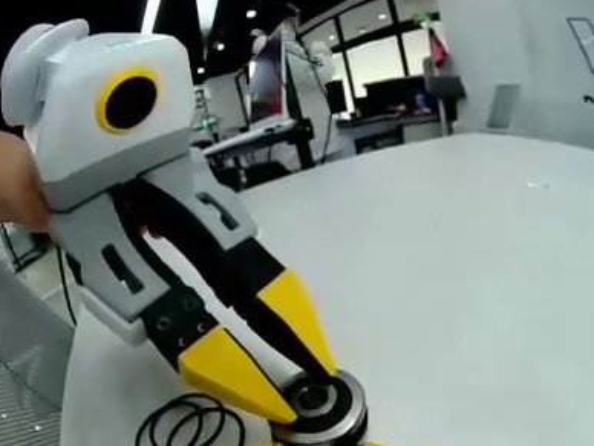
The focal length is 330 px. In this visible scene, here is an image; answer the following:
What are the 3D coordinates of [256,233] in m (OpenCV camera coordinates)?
(-0.018, 0.005, 0.146)

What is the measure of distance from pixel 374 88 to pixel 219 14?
7.678 ft

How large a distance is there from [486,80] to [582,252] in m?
2.095

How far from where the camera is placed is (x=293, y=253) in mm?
305

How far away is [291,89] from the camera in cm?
66.9

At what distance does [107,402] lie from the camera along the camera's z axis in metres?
0.160

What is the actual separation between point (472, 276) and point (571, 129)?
195.6cm

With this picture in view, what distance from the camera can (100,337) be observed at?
0.785ft

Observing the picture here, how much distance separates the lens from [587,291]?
0.155 m

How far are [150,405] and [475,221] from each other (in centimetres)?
32.3

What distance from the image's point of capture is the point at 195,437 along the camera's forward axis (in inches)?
4.94

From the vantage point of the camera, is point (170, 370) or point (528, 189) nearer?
point (170, 370)

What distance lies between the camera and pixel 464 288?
197 millimetres

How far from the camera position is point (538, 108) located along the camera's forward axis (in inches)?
58.84

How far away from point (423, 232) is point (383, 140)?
1.809 metres

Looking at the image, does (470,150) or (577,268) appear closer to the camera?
(577,268)

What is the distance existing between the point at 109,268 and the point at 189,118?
7.1cm

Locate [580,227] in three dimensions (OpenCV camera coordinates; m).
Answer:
(0.289, -0.012, 0.240)

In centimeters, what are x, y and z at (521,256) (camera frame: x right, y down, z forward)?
(18.1, 2.0, 21.6)

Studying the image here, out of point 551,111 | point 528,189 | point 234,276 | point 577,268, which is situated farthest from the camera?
point 551,111

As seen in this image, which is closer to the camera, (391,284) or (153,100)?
(153,100)

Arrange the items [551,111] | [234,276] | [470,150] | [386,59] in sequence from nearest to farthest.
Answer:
[234,276], [470,150], [551,111], [386,59]

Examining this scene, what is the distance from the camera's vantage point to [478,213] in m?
0.314
